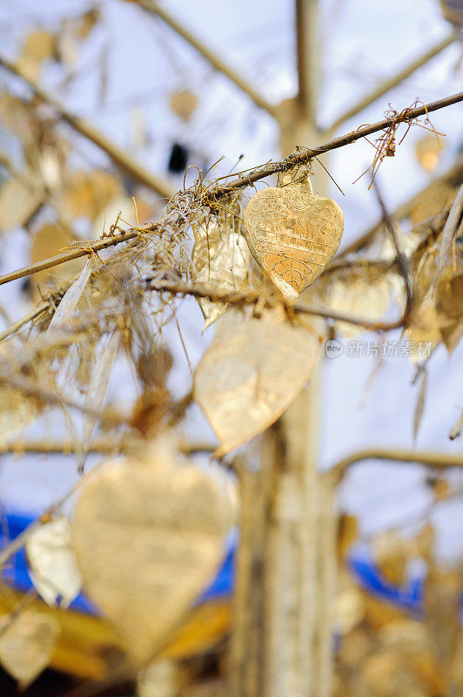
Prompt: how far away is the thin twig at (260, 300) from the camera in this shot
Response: 20.6 inches.

